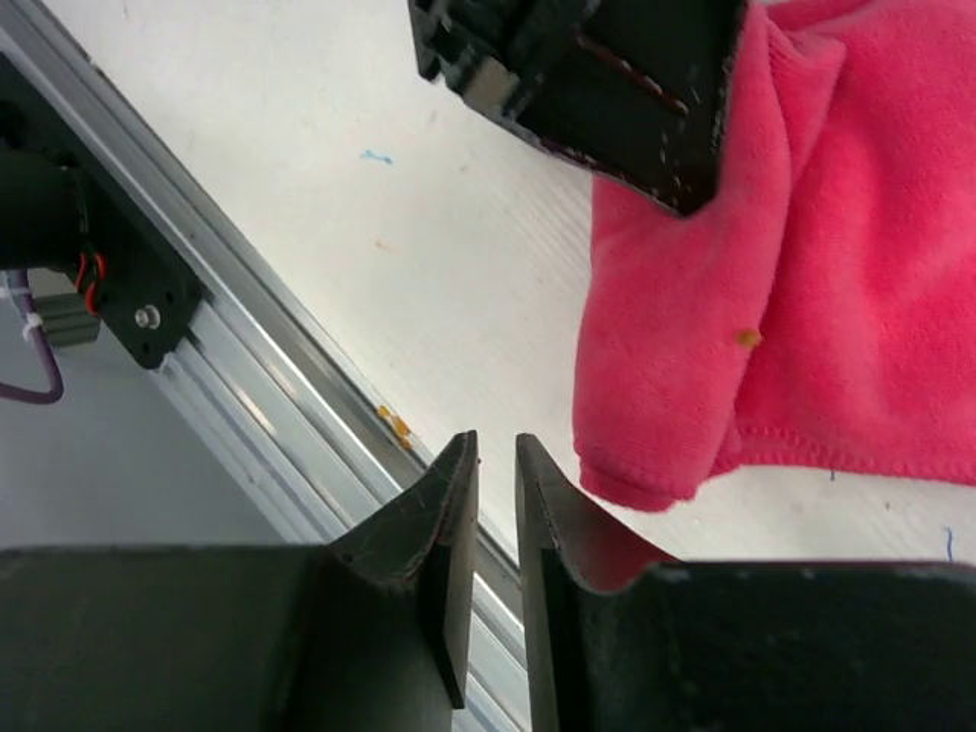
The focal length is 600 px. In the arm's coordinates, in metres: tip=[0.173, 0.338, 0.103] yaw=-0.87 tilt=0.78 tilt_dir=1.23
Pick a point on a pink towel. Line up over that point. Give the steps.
Pink towel: pixel (831, 247)
Where the gripper would land: (606, 373)
Gap right in the picture ≈ 0.073 m
Gap up in the picture ≈ 0.049 m
Picture right, in the arm's axes = (cos(yaw), sin(yaw)) = (cos(-0.87), sin(-0.87)) = (0.645, -0.764)
Picture up, in the arm's axes = (-sin(yaw), cos(yaw)) = (0.764, 0.645)
Move = gap right · picture right + gap up · picture up = 0.073 · (0.645, -0.764) + 0.049 · (0.764, 0.645) = (0.085, -0.024) m
New position = tip + move = (0.173, 0.338) + (0.085, -0.024) = (0.258, 0.314) m
Distance to move = √(0.085² + (-0.024)²) = 0.088 m
Lined up before the move (within 0.02 m)? 0.088 ≥ 0.02, so no
